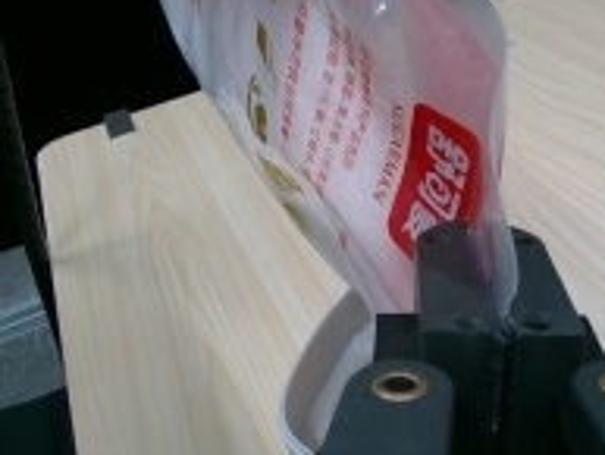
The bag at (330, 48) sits 12 cm from the camera.
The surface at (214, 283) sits 39 cm from the camera.
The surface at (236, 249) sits 41 cm from the camera.
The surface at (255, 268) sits 39 cm from the camera.
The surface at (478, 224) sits 10 cm from the camera.
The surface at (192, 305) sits 38 cm from the camera.
